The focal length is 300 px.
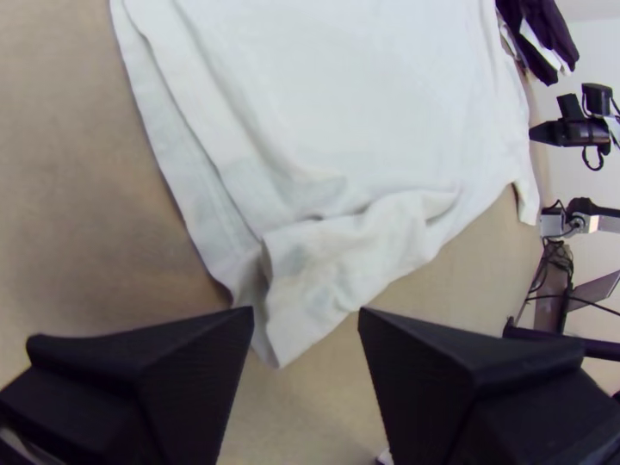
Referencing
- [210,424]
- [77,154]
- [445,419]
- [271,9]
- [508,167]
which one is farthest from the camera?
[508,167]

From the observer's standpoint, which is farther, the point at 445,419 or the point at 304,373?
the point at 304,373

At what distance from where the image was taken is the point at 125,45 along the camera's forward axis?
9.5 centimetres

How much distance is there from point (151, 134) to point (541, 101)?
1.10m

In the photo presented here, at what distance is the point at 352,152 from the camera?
0.17 m

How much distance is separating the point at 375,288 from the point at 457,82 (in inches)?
9.87

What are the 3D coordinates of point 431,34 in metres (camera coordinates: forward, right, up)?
(0.239, 0.127, 0.207)

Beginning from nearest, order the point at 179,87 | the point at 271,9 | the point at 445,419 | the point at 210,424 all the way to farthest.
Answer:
the point at 445,419, the point at 210,424, the point at 179,87, the point at 271,9

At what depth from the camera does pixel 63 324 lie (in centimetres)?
8.5

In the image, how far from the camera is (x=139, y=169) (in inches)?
4.15

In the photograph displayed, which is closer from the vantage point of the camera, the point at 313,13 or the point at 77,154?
the point at 77,154

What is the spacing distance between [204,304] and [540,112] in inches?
39.89

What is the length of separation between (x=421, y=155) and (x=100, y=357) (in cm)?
22.7

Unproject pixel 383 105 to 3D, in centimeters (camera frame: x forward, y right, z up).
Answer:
(18.9, 5.1, 8.8)

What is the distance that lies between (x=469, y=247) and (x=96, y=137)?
31.2 centimetres

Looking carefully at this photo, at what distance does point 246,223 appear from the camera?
0.441ft

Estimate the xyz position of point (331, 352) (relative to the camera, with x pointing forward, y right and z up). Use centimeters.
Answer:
(16.6, 1.3, -7.1)

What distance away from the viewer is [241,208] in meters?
0.13

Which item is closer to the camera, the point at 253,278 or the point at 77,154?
the point at 77,154

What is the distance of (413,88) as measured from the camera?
0.697 feet

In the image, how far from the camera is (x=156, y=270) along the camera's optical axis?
0.11 metres

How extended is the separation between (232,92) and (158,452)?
14.1 cm

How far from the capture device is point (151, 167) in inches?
4.26
